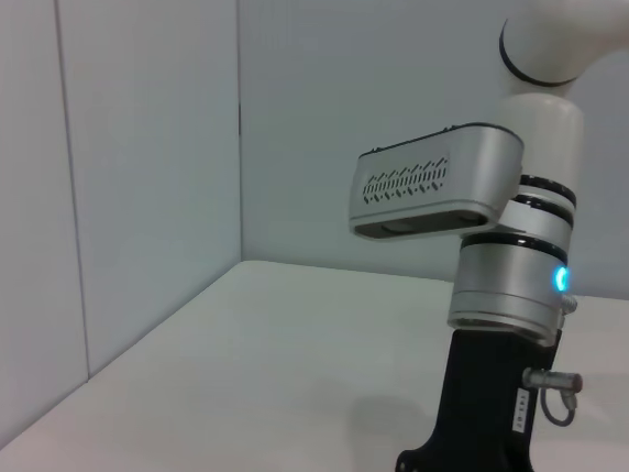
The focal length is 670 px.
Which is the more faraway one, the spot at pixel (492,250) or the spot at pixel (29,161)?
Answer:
spot at pixel (29,161)
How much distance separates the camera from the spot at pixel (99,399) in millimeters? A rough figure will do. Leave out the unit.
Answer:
604
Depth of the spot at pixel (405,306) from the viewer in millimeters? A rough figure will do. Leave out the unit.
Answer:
839
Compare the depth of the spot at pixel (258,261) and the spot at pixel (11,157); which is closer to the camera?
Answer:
spot at pixel (11,157)
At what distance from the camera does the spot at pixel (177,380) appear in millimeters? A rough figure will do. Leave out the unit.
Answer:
643
